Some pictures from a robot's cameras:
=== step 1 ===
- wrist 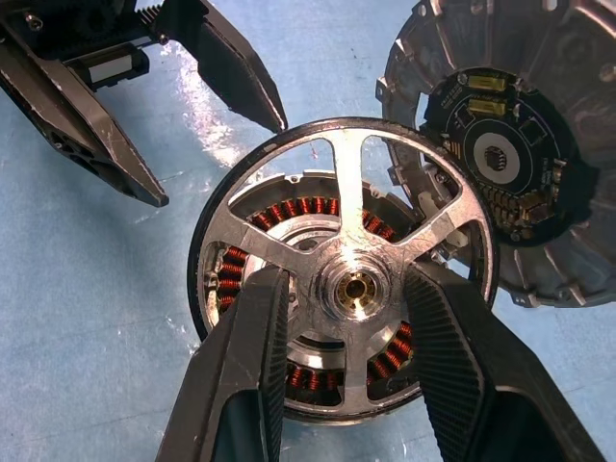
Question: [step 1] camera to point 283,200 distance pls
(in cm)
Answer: About 12.3 centimeters from the camera.

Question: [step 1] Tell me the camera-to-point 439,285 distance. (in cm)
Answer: The camera is 7.8 centimeters from point 439,285.

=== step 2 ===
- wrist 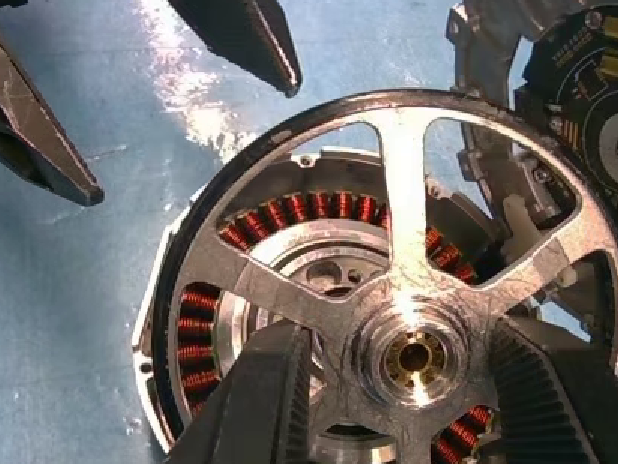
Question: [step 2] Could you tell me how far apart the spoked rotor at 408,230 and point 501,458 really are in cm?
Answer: About 4.8 centimeters apart.

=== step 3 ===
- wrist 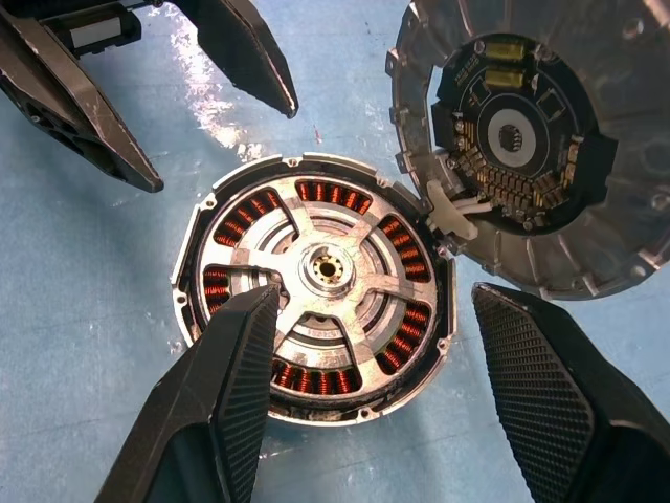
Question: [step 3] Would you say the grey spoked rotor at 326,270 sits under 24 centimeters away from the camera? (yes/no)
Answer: Yes

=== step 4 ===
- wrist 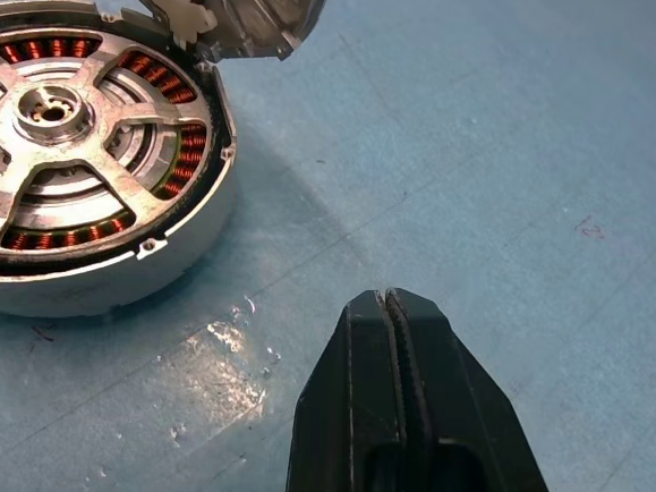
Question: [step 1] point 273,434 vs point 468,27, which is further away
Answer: Point 468,27 is more distant.

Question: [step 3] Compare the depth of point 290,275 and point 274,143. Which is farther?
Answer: The farther one is point 274,143.

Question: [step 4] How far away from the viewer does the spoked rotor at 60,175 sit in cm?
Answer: 12.1 centimeters or so.

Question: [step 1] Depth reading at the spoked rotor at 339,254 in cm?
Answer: Around 9.1 centimeters.

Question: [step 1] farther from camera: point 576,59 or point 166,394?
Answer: That's point 166,394.

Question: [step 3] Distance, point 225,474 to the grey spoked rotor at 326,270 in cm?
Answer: approx 7.7 centimeters

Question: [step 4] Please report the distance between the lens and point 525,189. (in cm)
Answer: Looks like 20.5 centimeters.

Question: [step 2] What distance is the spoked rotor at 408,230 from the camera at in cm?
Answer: The camera is 9.3 centimeters from the spoked rotor at 408,230.

